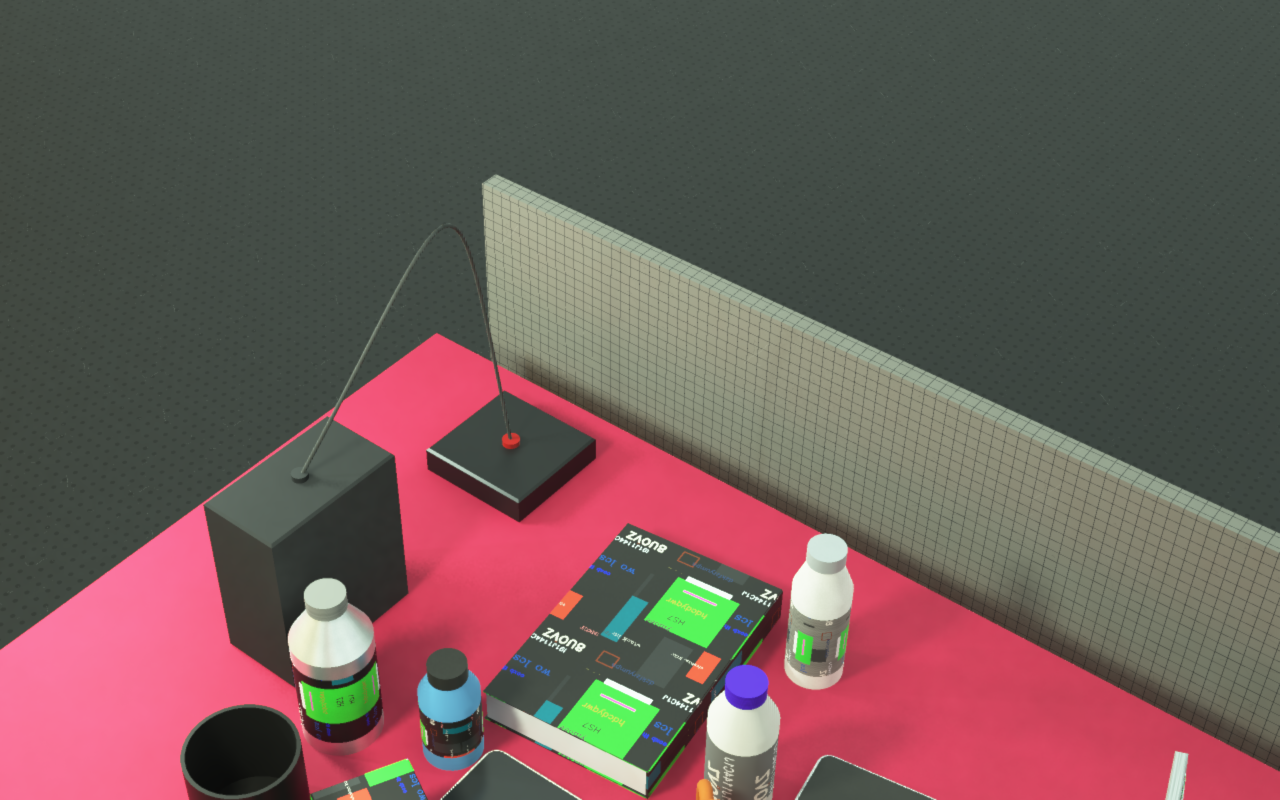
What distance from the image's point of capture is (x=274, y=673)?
1.425 m

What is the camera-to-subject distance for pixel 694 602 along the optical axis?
144.9cm

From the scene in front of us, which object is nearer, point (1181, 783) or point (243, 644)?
point (1181, 783)

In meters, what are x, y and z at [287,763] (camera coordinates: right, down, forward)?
(-0.258, 0.266, 1.327)

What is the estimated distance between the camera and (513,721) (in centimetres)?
138.2

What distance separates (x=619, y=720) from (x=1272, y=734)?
1.784 feet

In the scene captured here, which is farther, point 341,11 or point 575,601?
point 341,11

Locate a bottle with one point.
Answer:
(819, 615)

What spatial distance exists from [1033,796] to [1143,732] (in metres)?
0.113

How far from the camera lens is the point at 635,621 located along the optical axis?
1.433 m

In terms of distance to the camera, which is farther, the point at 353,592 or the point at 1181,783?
the point at 353,592

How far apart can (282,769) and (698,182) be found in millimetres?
2059

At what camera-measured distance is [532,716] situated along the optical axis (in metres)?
1.364

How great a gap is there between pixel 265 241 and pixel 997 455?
1872 millimetres

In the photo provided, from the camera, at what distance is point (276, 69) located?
3525 mm

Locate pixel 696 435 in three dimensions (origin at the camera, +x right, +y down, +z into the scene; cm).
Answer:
(5.4, 3.4, 173.4)

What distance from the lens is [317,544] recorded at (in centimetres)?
135.9

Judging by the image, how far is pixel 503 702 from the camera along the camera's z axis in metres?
1.374
